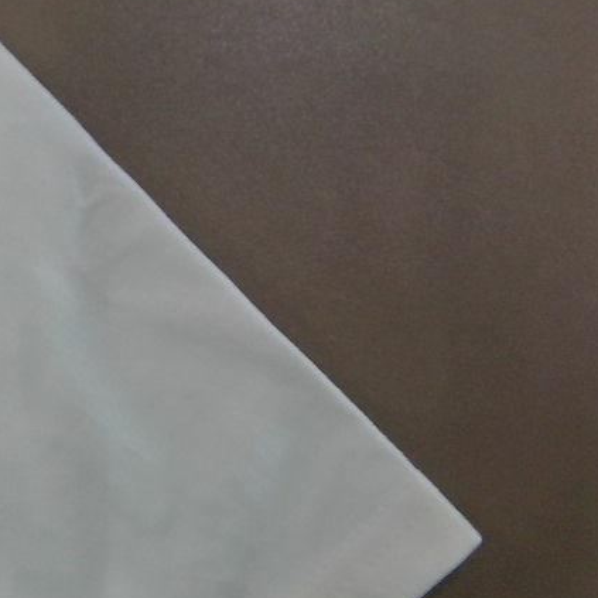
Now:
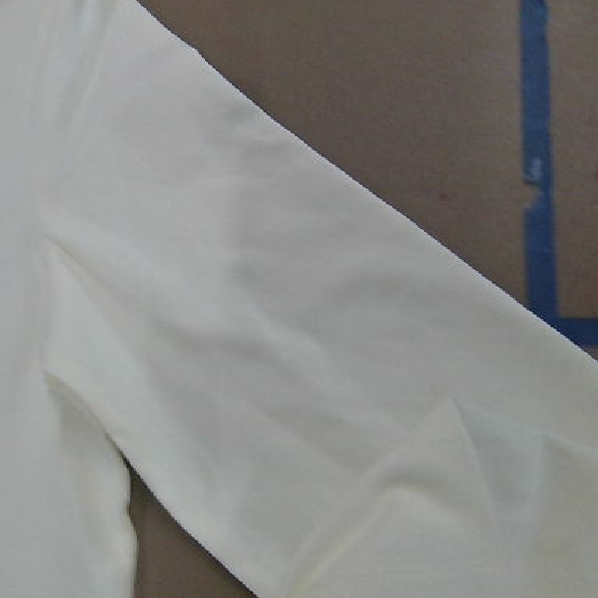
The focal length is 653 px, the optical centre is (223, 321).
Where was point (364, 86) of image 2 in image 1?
out of view
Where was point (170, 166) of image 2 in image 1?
out of view
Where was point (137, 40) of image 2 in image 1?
out of view
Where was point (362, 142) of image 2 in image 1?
out of view
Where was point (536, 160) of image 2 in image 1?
out of view
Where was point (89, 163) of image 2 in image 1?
out of view
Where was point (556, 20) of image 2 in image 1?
out of view
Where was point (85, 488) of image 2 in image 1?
out of view
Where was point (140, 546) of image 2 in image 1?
out of view
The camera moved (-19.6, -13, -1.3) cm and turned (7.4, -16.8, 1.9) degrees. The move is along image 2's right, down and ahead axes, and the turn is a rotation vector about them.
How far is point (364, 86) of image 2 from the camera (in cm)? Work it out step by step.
In image 1: out of view, so can't triangulate
Depth by eye ≈ 27.2 cm
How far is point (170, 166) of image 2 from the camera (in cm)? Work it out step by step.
In image 1: out of view, so can't triangulate
Depth by eye ≈ 29.4 cm
